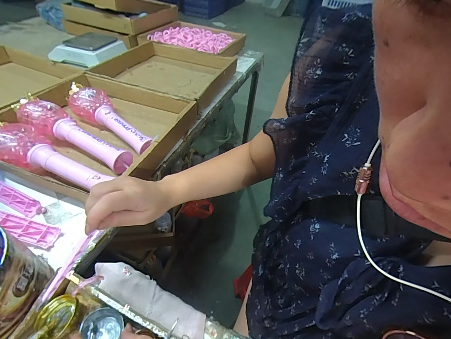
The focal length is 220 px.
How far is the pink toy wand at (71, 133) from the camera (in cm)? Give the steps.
Endpoints: (20, 104), (132, 163)
Actual size ≈ 27.8 cm
Size in pixels = √((132 - 20)² + (163 - 104)²) = 127 px
Distance from the camera = focal length × actual size / size in pixels = 220 × 27.8 / 127 = 48.2 cm
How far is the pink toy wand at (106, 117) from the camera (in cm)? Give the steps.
Endpoints: (69, 90), (152, 141)
Actual size ≈ 23.7 cm
Size in pixels = √((152 - 69)² + (141 - 90)²) = 97 px
Distance from the camera = focal length × actual size / size in pixels = 220 × 23.7 / 97 = 53.8 cm
